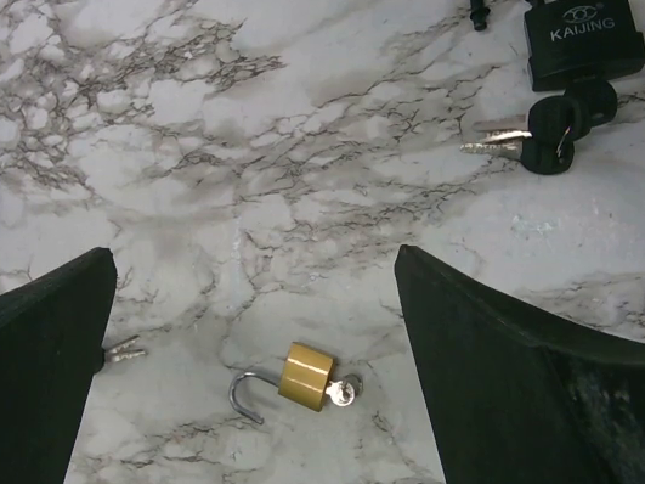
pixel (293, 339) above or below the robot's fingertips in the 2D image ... Below.
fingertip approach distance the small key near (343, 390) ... 2 cm.
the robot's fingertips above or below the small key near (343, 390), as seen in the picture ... Above.
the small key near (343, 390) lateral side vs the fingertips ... Right.
